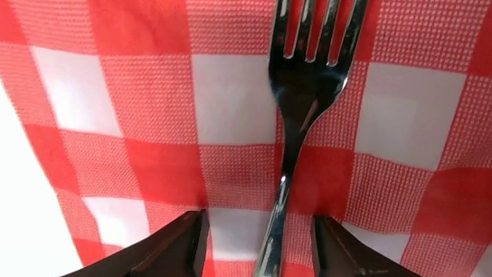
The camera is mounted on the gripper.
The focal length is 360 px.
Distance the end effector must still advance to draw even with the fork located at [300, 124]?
Around 6 mm.
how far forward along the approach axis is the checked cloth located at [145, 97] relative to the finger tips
Around 20 mm.
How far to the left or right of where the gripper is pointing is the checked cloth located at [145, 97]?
Left 39 mm.
